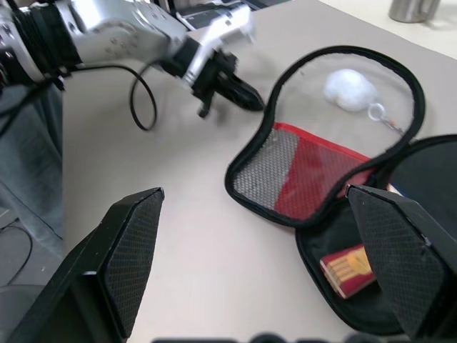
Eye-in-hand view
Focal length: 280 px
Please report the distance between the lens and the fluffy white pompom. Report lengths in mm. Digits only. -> 356
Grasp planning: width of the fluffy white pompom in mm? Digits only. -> 64
